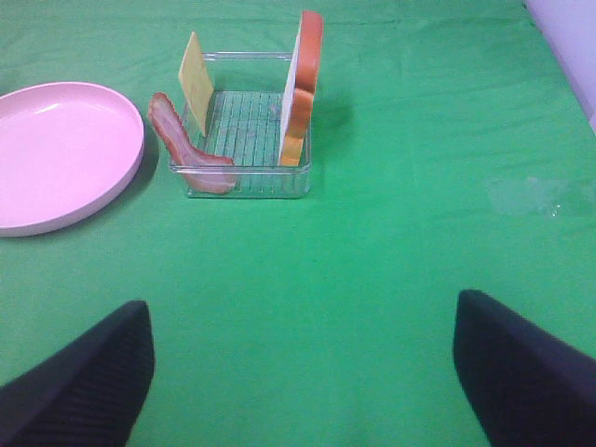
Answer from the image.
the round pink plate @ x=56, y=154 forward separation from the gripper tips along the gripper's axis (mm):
376
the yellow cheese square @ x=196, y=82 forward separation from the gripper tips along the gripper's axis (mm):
428
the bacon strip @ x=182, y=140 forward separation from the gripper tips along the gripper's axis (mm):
341
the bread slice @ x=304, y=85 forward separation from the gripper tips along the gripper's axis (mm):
320
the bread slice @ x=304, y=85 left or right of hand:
right
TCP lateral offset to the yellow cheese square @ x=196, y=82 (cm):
left by 10.2
